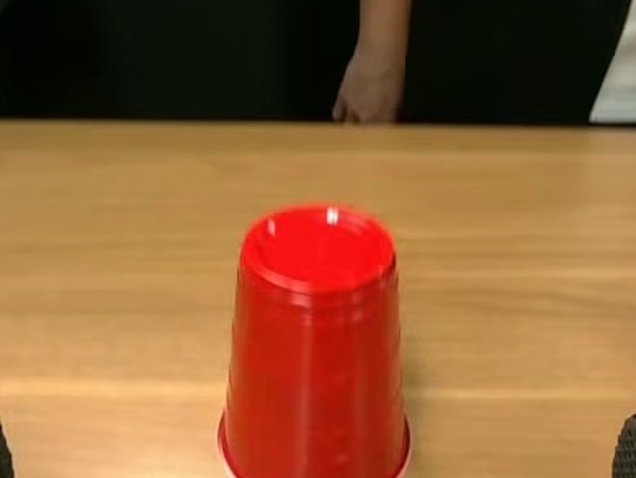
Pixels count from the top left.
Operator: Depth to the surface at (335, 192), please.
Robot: Estimated at 52.3 cm.
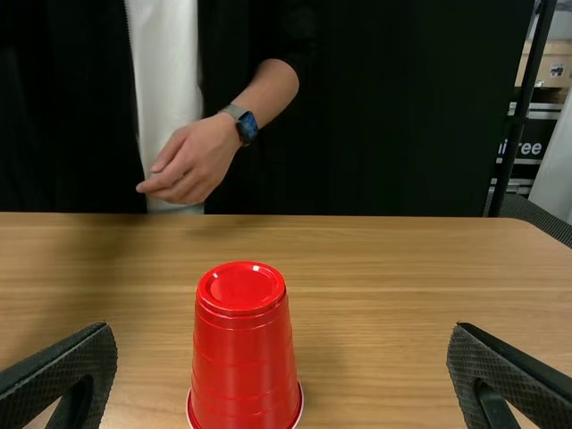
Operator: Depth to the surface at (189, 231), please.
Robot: Estimated at 57.4 cm.
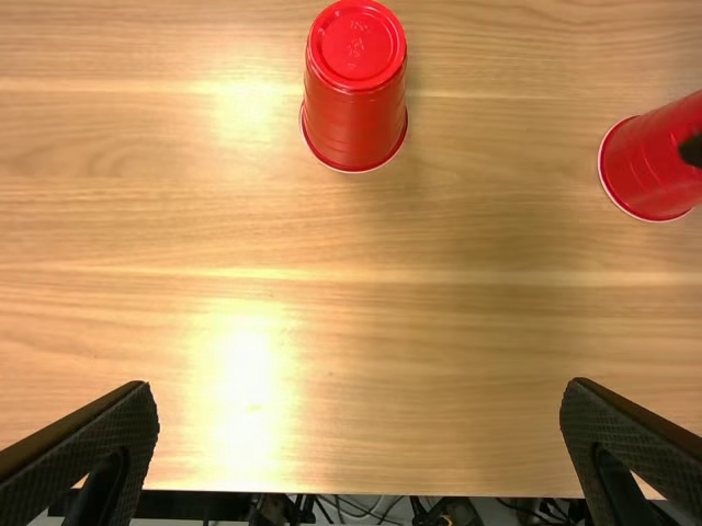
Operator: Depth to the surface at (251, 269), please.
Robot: Estimated at 36.3 cm.
